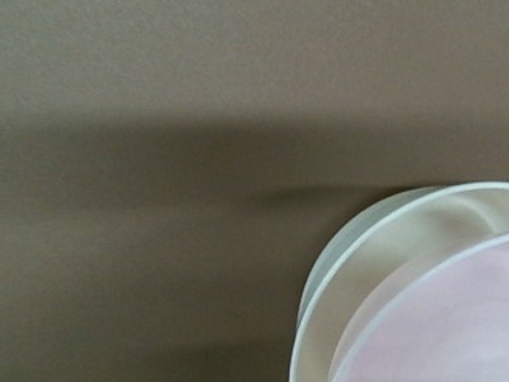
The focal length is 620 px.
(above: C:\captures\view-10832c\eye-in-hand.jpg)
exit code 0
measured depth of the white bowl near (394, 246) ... 214 mm.
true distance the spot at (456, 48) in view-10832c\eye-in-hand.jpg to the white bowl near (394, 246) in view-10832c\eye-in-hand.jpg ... 73 mm.
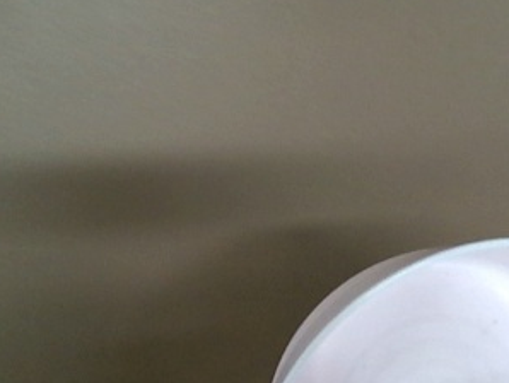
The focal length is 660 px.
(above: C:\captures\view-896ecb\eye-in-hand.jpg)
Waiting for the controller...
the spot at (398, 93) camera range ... 298 mm.
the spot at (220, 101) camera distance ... 281 mm.
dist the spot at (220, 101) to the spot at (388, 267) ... 144 mm.
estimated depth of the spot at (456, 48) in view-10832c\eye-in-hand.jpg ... 210 mm.
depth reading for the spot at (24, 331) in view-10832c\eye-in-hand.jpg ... 218 mm.
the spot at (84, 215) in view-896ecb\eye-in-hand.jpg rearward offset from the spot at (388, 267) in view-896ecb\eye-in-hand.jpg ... 121 mm.
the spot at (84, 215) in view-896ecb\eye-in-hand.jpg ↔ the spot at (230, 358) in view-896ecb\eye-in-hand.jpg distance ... 92 mm.
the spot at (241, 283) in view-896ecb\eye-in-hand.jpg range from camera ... 298 mm.
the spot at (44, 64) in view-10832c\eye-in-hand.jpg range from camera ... 199 mm.
